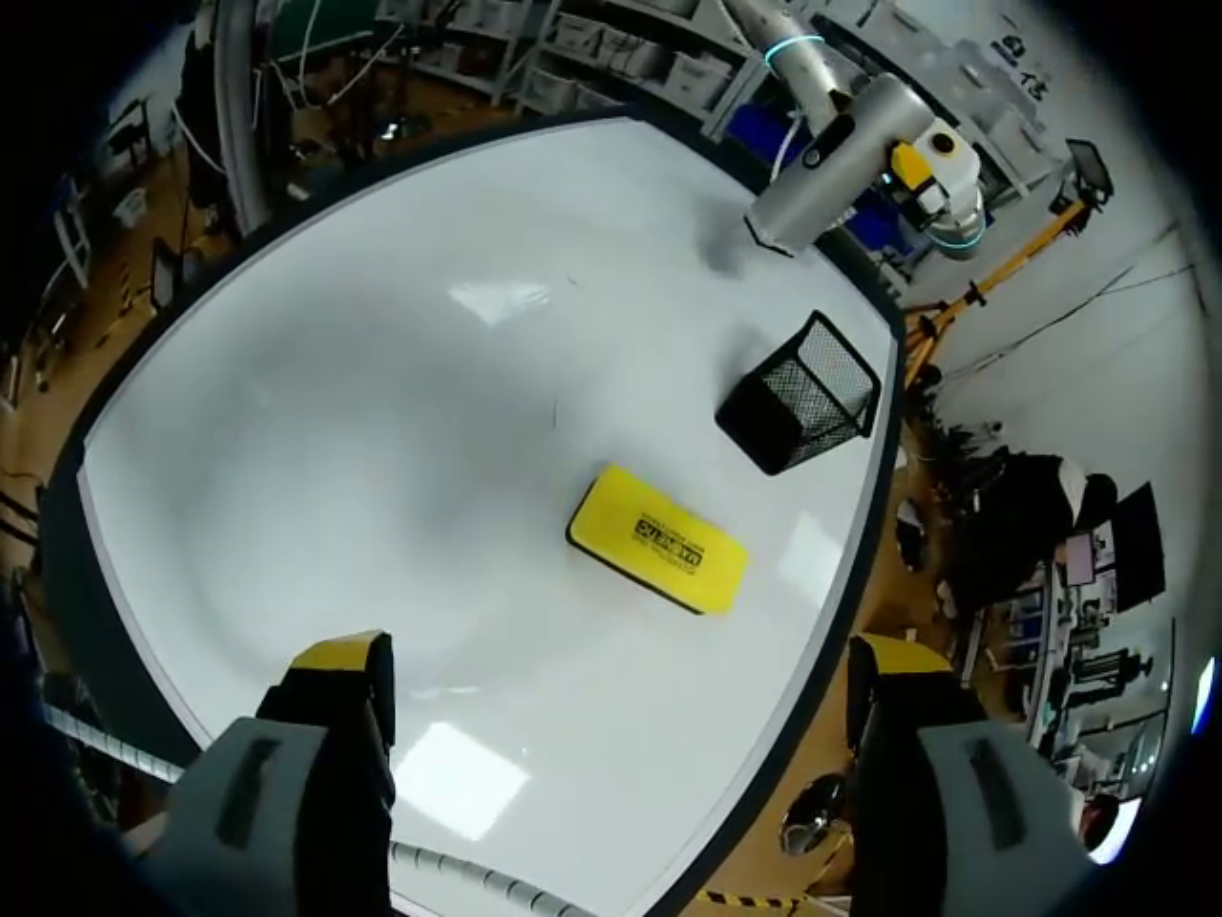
Width of the yellow eraser please.

Roughly 5.0 centimeters

Could you estimate how far the yellow eraser is from the camera?

Roughly 22.2 centimeters

